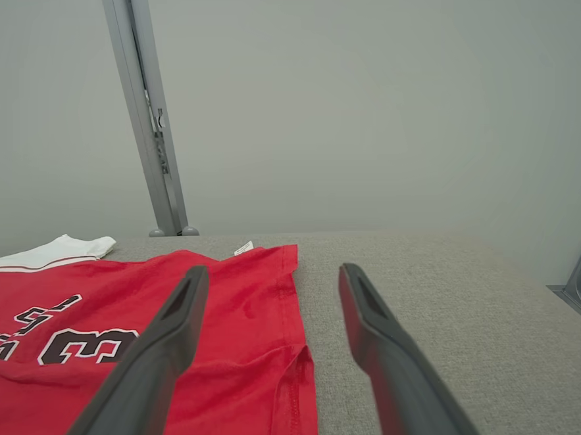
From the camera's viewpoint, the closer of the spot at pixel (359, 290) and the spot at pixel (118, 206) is the spot at pixel (359, 290).
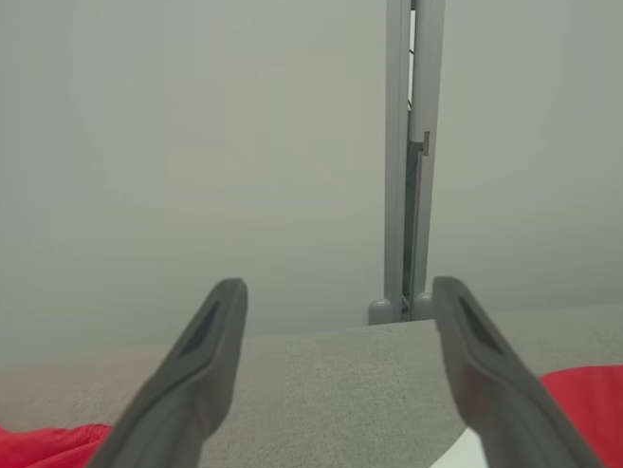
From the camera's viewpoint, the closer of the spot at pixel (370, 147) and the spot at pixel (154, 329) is the spot at pixel (370, 147).
